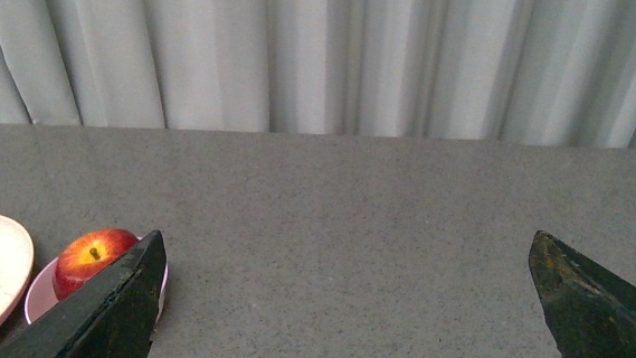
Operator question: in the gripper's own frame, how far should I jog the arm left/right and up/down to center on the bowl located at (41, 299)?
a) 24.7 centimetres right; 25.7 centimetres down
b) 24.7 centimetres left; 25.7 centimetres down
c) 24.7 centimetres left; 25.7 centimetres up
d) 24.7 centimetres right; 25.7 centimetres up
b
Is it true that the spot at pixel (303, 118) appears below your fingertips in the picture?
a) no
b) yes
a
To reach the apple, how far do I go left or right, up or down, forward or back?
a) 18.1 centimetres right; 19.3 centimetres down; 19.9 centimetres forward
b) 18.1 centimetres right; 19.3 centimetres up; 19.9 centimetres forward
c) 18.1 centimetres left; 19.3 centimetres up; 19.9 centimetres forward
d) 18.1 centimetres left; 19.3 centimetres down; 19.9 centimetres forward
d
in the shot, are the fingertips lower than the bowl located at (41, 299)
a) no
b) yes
a
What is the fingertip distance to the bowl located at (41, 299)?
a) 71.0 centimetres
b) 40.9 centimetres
b
